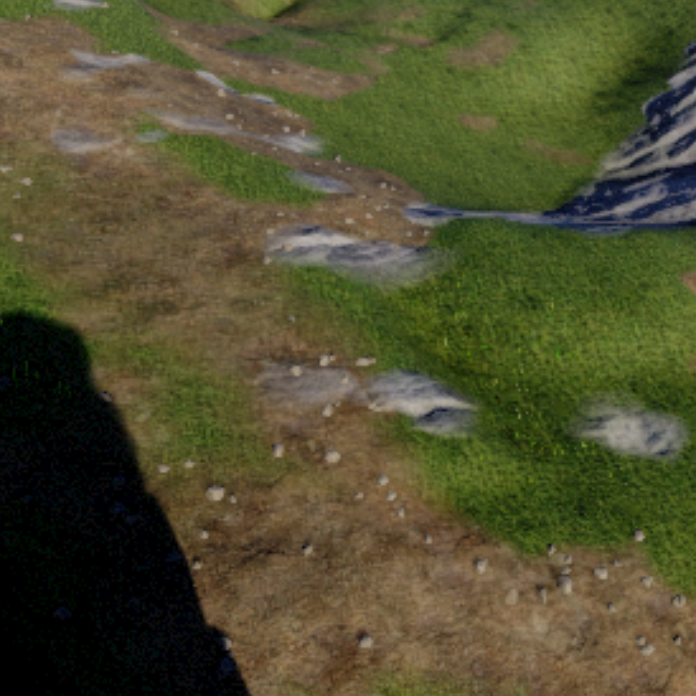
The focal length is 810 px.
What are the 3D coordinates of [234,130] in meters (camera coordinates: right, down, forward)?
(-3.60, -7.51, 28.93)

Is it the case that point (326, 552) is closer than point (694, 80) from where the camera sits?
Yes

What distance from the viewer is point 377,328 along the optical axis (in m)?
21.2

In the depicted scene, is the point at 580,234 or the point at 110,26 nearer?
the point at 580,234

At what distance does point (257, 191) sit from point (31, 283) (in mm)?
7148

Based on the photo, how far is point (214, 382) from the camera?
19172 millimetres

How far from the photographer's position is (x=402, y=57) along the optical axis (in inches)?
1572

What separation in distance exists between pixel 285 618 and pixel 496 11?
37.3 meters

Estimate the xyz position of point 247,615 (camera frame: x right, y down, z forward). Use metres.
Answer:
(-1.49, 4.44, 14.75)

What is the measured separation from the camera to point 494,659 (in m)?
14.5

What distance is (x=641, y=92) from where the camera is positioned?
1492 inches

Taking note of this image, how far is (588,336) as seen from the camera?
21.4 m

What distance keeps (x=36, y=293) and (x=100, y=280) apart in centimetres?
137

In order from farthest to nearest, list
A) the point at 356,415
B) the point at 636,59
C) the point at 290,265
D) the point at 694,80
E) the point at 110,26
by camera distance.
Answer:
the point at 636,59
the point at 694,80
the point at 110,26
the point at 290,265
the point at 356,415

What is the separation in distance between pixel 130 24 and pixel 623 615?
28.7m

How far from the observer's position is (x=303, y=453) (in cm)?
1767

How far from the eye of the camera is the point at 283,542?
626 inches

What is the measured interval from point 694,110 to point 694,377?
780 inches

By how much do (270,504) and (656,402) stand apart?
9.94m

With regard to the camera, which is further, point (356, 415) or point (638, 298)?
point (638, 298)

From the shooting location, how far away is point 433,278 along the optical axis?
2401 centimetres

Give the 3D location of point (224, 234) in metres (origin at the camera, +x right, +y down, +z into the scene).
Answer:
(-3.18, -3.21, 23.76)

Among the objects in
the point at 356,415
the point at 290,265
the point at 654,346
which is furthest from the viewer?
the point at 290,265
